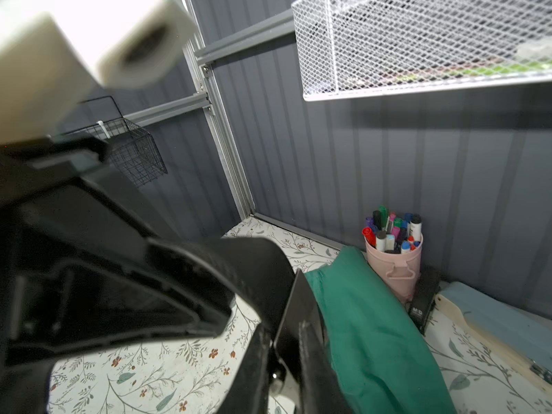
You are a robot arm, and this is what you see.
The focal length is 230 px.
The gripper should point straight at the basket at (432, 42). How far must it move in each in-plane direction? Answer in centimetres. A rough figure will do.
right by 14 cm and up by 12 cm
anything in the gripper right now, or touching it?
It doesn't appear to be holding anything, though the fingertips are close to the green cloth.
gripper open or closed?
The gripper looks closed, with its fingertips together or nearly so.
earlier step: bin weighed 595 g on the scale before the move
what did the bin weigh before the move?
595 g
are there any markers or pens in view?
Yes, there are.
